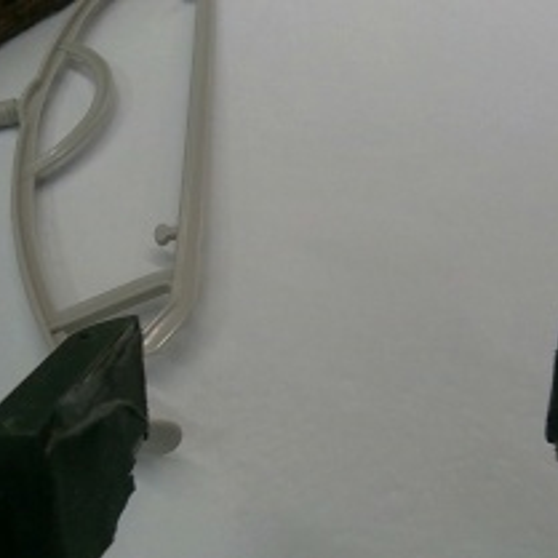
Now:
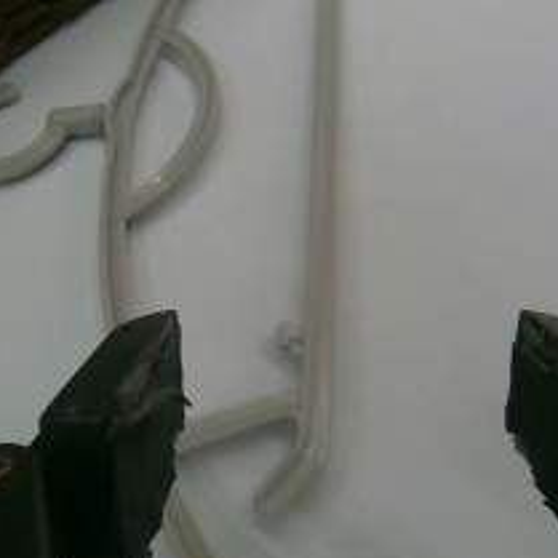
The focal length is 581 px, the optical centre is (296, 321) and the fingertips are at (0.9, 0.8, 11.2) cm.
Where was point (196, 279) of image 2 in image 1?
[93, 215]
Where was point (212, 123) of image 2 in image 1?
[107, 108]
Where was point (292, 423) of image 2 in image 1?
[166, 288]
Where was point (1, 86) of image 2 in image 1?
out of view
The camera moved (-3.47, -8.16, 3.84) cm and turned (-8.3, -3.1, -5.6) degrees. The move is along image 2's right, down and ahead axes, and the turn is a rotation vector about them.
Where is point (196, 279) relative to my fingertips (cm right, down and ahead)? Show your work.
In image 1: (93, 215)
Lens distortion: small
Without the rotation = (93, 215) rotated by (8.3, 3.1, 5.6) degrees = (136, 109)
Disparity in y = 109 - 279 = -170 px
Pixels from centre = 109 - 321 = -212 px
Depth = (focal length * move down - pixels from centre * move ahead) / disparity = (581 * (-8.16) - (-212) * 3.84) / (-170) = (-4740.96 - (-814.08)) / (-170) = -3926.88 / (-170) = 23.1 cm
Right of the camera = (x - centre x) * depth / focal length = (196 - 296) * 23.1 / 581 = -4.0 cm
Down from the camera = (y - centre y) * depth / focal length = (279 - 321) * 23.1 / 581 = -1.7 cm
Offset = (right, down, depth) - fingertips = (-4.0, -1.7, 23.1) - (0.9, 0.8, 11.2) = (-4.9, -2.5, 11.9) cm
If I closed now, would that point be between the fingertips? no
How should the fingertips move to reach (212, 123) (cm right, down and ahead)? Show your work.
In image 1: (107, 108)
Lens distortion: small
Without the rotation = (107, 108) rotated by (8.3, 3.1, 5.6) degrees = (156, -7)
Disparity in y = -7 - 123 = -130 px
Pixels from centre = -7 - 321 = -328 px
Depth = (focal length * move down - pixels from centre * move ahead) / disparity = (581 * (-8.16) - (-328) * 3.84) / (-130) = (-4740.96 - (-1259.52)) / (-130) = -3481.44 / (-130) = 26.8 cm
Right of the camera = (x - centre x) * depth / focal length = (212 - 296) * 26.8 / 581 = -3.9 cm
Down from the camera = (y - centre y) * depth / focal length = (123 - 321) * 26.8 / 581 = -9.1 cm
Offset = (right, down, depth) - fingertips = (-3.9, -9.1, 26.8) - (0.9, 0.8, 11.2) = (-4.8, -9.9, 15.6) cm
If I closed now, would that point be between the fingertips? no
